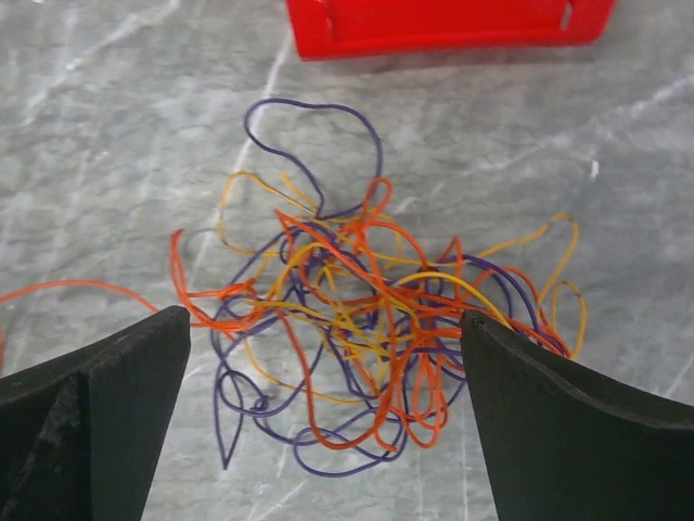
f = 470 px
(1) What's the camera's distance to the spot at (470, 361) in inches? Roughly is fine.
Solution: I'd say 5 inches.
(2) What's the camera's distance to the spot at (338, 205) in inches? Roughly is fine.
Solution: I'd say 9 inches.
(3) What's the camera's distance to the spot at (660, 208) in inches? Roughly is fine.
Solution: I'd say 8 inches.
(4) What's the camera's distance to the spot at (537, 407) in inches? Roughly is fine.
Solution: I'd say 4 inches.
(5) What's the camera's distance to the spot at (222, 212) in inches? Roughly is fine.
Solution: I'd say 9 inches.
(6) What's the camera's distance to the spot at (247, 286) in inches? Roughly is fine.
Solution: I'd say 9 inches.
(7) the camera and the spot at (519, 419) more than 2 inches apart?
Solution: Yes.
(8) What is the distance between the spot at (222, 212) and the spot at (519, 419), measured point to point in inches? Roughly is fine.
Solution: That's roughly 7 inches.
